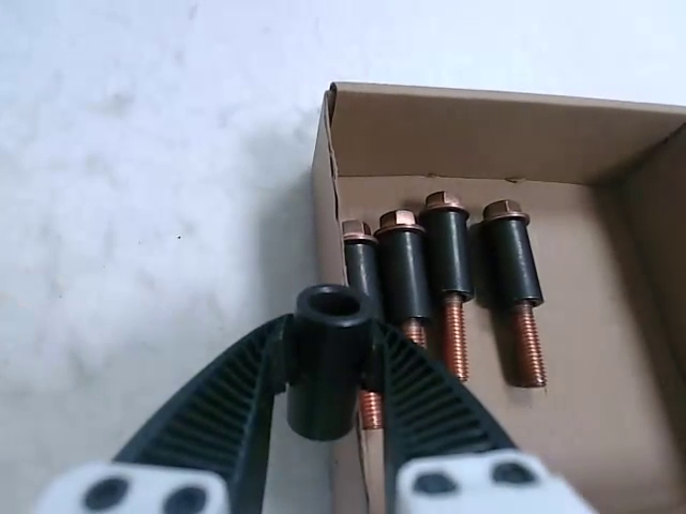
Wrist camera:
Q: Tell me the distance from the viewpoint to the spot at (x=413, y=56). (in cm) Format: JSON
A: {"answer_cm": 25.9}
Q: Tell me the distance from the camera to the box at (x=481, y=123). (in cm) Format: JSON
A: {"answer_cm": 19.2}
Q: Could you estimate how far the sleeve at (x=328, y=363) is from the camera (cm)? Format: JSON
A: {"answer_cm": 12.3}
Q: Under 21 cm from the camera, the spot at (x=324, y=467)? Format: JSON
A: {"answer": true}
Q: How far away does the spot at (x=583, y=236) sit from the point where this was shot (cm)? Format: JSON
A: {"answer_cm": 22.9}
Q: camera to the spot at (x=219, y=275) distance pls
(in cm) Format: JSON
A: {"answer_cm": 18.8}
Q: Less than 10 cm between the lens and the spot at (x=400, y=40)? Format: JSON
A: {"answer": false}
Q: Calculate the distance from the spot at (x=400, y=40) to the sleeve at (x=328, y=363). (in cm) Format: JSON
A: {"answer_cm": 20.3}
